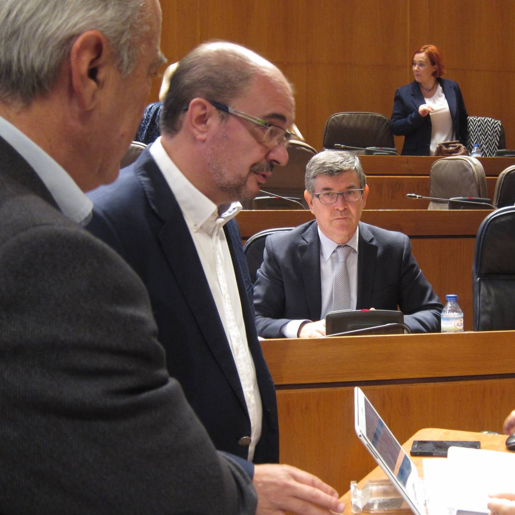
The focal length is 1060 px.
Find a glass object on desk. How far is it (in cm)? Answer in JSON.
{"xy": [376, 497], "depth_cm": 175.5}
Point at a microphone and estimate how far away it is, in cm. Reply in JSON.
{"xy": [454, 200], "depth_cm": 375.6}
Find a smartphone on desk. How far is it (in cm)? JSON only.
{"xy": [439, 447], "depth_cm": 197.3}
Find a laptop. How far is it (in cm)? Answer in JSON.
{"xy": [388, 455], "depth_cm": 172.4}
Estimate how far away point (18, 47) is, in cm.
118.7
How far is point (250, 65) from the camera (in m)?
1.82
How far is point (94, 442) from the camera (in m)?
1.11
